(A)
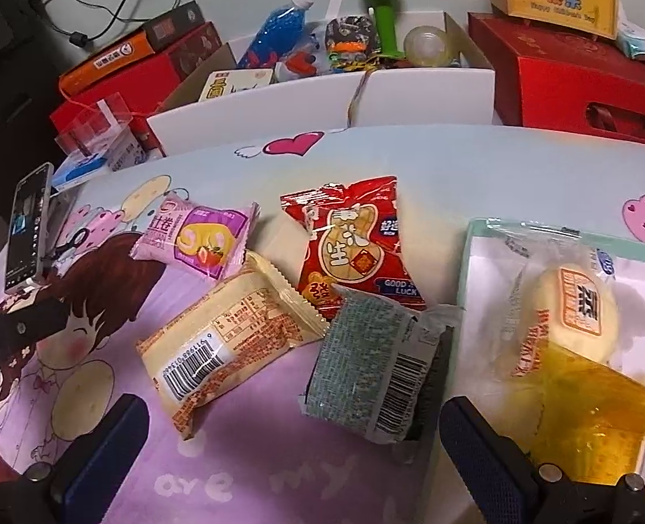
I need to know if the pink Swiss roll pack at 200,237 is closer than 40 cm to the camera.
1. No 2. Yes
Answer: 2
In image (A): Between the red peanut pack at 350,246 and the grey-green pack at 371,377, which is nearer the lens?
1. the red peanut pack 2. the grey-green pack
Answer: 2
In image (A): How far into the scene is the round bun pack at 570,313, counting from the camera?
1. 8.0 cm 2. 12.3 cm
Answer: 2
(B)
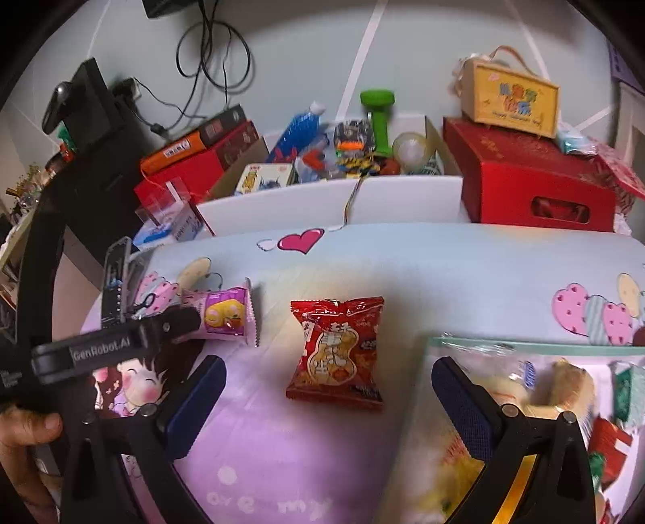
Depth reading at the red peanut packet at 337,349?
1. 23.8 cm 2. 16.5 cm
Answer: 2
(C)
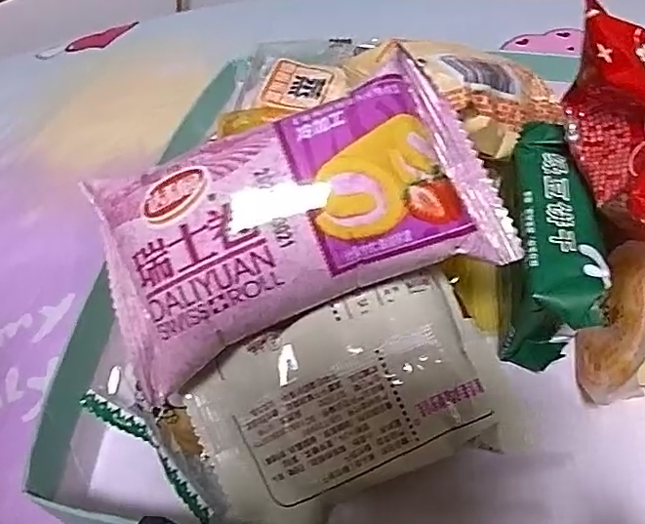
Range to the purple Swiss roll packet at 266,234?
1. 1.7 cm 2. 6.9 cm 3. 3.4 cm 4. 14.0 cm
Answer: 4
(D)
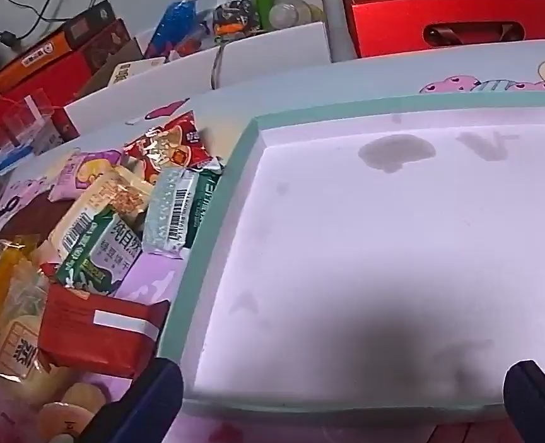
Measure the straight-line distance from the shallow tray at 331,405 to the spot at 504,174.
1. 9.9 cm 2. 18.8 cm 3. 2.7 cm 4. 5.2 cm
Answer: 2
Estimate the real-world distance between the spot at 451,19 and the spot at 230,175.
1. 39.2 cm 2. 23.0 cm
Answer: 1
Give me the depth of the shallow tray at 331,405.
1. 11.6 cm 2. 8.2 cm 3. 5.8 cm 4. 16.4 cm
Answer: 4
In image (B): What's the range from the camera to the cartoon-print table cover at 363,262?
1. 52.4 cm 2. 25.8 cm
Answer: 2
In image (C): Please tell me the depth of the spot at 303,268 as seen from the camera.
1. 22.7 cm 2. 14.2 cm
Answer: 2
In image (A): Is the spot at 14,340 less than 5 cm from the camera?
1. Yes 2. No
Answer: 2
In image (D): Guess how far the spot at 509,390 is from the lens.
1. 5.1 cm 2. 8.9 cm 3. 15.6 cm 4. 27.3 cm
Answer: 2
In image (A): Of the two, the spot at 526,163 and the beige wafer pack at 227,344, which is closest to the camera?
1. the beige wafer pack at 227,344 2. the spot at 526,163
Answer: 1
